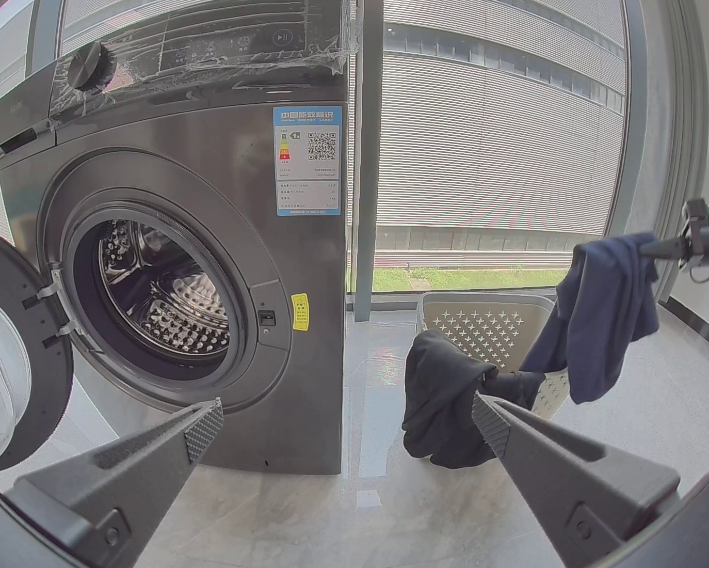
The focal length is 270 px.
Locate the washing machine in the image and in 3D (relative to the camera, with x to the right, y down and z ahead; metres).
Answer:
(261, 214), at (-0.098, -0.073, 0.266)

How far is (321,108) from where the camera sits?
8.70 inches

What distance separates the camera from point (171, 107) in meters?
0.20

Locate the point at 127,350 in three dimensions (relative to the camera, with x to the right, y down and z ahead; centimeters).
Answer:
(-41.1, 12.8, 38.8)

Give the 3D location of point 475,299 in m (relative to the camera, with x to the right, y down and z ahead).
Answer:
(0.304, 0.041, 0.644)

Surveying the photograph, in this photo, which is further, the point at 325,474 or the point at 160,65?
the point at 325,474

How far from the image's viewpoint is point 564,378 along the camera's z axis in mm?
440

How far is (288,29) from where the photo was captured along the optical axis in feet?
0.58

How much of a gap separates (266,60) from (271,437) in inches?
22.17

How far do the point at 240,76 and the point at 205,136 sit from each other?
0.07 meters

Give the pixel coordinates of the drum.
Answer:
(155, 287)

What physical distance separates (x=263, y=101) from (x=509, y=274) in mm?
1412

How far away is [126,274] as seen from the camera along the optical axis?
0.53 metres

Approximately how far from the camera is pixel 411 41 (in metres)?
0.75

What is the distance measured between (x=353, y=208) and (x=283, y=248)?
69.6 cm

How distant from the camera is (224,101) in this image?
207 millimetres

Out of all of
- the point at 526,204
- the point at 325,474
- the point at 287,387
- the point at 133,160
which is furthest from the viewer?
the point at 526,204

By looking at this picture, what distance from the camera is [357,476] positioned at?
55.9 centimetres

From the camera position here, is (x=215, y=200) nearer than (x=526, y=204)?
Yes
